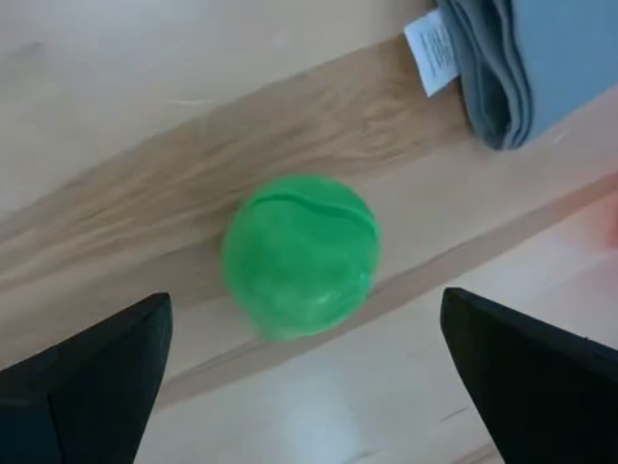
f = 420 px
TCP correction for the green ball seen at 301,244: left: 0.0 cm and up: 1.3 cm
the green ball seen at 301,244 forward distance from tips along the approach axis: 1.3 cm
